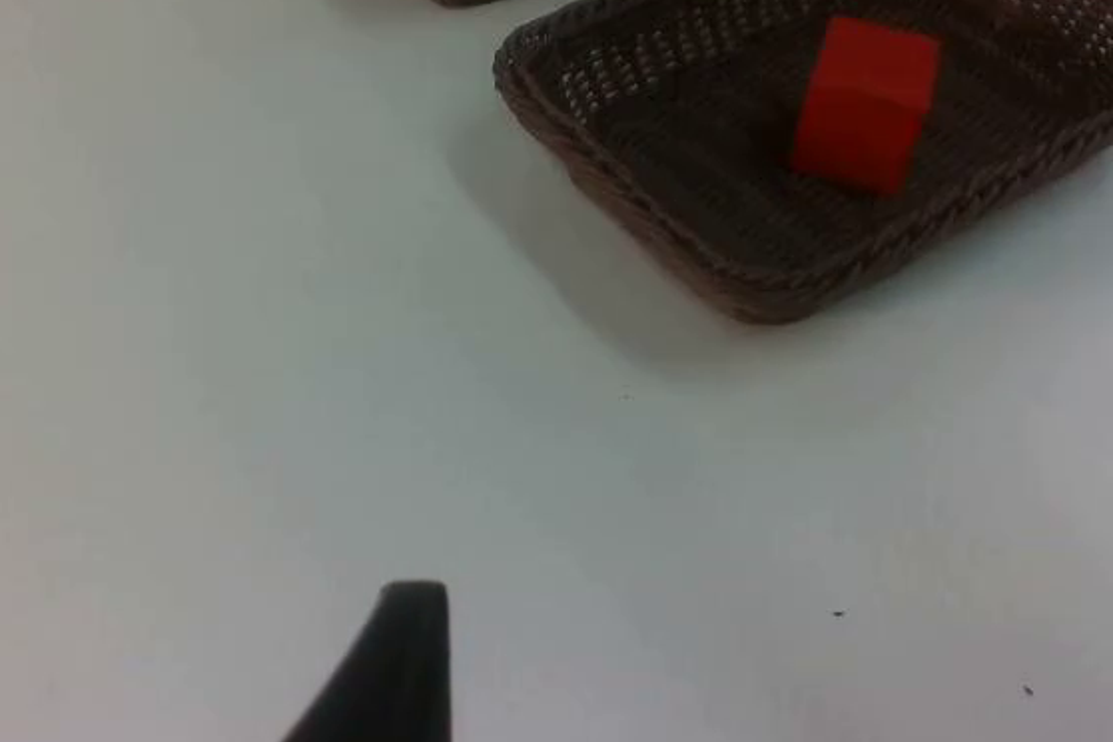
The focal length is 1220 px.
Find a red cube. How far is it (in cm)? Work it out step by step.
Position in the image: (870, 94)
Opposite edges: (845, 185), (890, 28)
Size in the image = √((890 - 845)² + (185 - 28)²) = 163 px
Actual size ≈ 6.9 cm
Distance = focal length · actual size / size in the image = 1220 · 6.9 / 163 = 51.6 cm
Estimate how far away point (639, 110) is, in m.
0.577
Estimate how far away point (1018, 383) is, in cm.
49.0
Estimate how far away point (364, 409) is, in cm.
48.9
